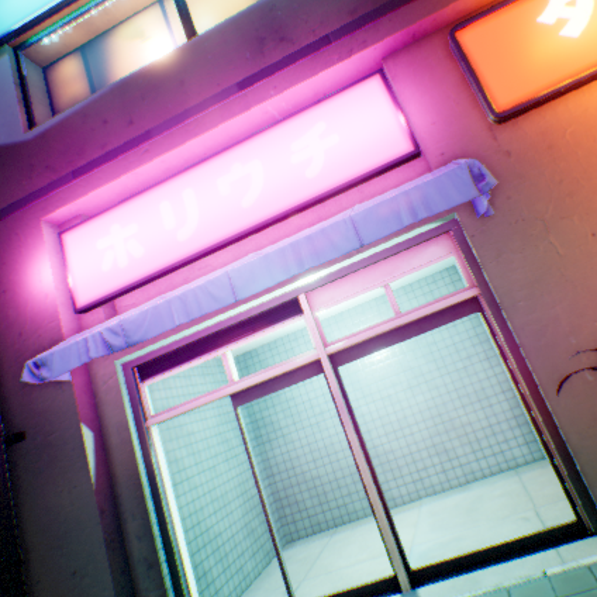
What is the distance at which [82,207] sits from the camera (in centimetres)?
619

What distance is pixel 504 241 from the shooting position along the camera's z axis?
14.7ft

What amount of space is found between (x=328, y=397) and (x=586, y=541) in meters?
4.51

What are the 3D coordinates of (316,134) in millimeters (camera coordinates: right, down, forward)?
(219, -1911, 5078)

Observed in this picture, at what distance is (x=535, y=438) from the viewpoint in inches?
271

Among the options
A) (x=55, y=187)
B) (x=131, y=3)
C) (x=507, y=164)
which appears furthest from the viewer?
(x=131, y=3)

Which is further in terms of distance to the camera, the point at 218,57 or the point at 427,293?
the point at 427,293

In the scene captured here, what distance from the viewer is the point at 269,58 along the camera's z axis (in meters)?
5.30

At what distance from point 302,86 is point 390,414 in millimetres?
5322

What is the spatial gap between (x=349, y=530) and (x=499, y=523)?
2736 millimetres

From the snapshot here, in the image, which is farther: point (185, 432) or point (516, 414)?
point (516, 414)

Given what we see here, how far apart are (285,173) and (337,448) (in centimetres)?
492

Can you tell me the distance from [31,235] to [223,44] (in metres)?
3.54

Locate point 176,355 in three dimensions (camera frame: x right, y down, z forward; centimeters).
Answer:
(-147, 68, 575)

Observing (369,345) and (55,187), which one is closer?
(369,345)

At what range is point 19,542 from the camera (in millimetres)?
5371

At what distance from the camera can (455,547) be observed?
5064 millimetres

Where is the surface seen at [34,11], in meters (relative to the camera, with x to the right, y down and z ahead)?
(-3.84, -4.22, 6.59)

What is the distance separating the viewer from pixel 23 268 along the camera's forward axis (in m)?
6.15

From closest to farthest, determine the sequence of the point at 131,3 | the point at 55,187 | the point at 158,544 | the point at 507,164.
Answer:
the point at 507,164 < the point at 158,544 < the point at 55,187 < the point at 131,3

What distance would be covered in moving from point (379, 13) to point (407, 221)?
2.77m

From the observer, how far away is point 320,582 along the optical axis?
5.69 meters

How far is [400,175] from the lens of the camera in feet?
16.9
